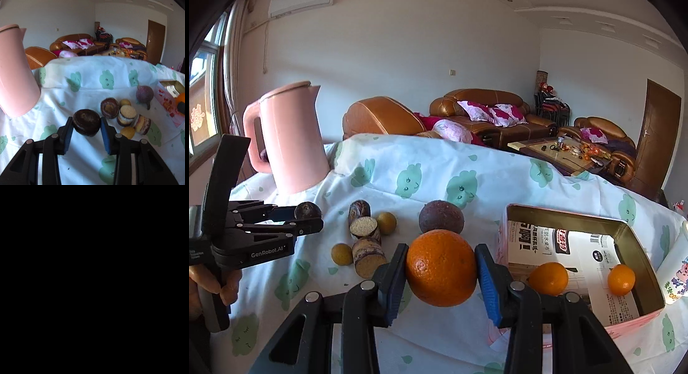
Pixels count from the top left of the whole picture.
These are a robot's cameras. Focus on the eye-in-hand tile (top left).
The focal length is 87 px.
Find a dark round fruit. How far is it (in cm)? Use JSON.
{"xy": [86, 121], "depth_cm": 10.3}
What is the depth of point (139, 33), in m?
2.586
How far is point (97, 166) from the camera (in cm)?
10.0
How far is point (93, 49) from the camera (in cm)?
227.1
